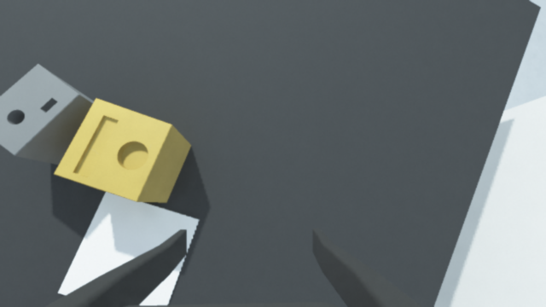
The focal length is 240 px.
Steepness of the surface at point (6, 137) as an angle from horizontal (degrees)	0
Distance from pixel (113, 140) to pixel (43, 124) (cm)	5.0
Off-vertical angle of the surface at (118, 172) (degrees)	90
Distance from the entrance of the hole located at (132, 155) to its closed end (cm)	0.7
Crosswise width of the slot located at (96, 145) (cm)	1.2
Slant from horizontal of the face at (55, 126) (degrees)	90
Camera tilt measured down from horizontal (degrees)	77
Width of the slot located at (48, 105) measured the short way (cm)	0.6
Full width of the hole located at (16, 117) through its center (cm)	1.2
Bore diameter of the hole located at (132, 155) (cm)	2.3
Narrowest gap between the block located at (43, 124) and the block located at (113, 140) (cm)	1.0
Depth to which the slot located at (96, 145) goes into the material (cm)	0.3
